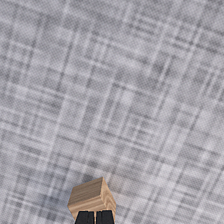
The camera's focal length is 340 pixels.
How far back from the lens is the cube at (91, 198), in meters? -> Depth: 0.263 m.
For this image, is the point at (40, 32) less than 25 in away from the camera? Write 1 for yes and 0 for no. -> 1
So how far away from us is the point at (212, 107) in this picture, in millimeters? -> 264 mm or so.
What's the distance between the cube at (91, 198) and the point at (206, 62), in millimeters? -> That's roughly 137 mm.
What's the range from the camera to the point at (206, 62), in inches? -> 9.9 in or so.
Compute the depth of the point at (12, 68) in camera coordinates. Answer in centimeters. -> That's 26.3 cm.
